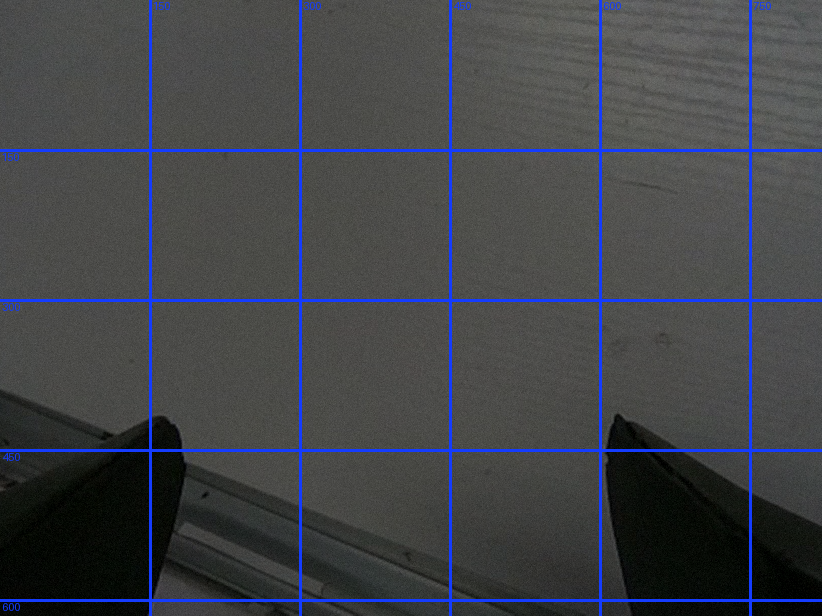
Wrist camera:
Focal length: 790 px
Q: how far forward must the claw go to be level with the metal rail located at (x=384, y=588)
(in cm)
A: 4.6 cm
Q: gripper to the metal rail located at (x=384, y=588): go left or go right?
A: left
